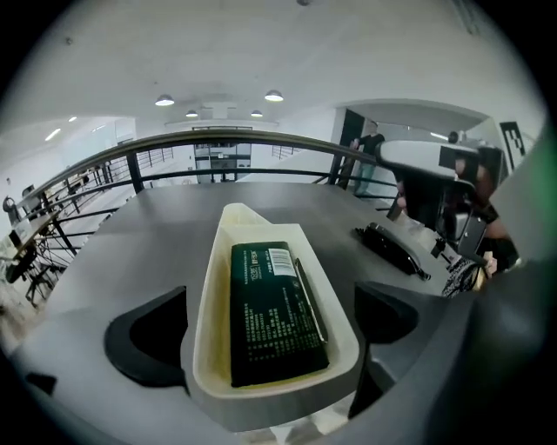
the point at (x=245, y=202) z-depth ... 49.4 cm.
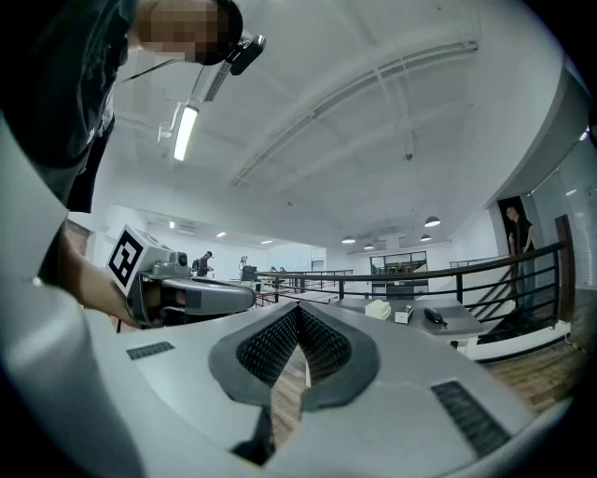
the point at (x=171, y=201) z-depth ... 281.4 cm.
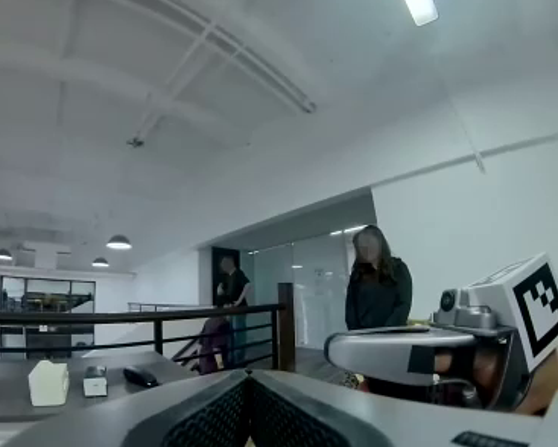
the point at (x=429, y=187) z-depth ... 201.7 cm.
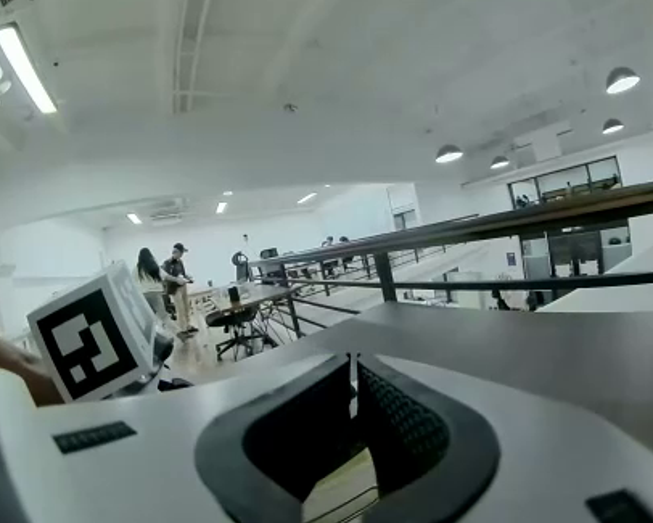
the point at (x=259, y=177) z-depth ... 374.2 cm.
